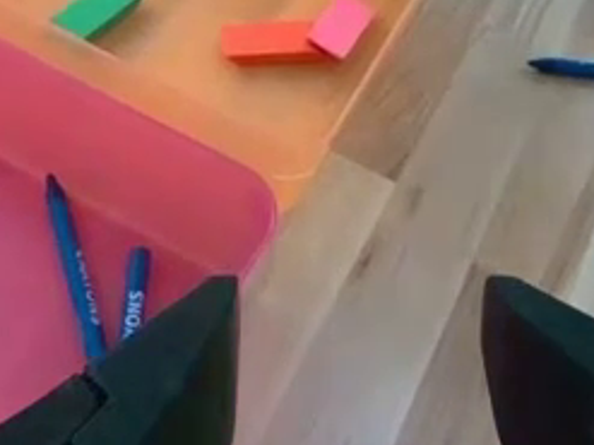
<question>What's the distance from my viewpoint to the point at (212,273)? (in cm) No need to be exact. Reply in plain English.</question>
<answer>It's about 31 cm away.</answer>
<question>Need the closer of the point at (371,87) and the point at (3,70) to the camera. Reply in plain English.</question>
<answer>The point at (3,70) is closer.</answer>
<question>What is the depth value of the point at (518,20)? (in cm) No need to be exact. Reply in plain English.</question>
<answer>Somewhere near 41 cm.</answer>
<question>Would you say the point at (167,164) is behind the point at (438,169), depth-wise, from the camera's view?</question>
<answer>no</answer>
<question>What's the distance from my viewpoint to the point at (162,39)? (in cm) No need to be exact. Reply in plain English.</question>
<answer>Roughly 36 cm from the viewpoint.</answer>
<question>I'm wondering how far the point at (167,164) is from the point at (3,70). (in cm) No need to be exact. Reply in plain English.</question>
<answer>My estimate is 7 cm.</answer>
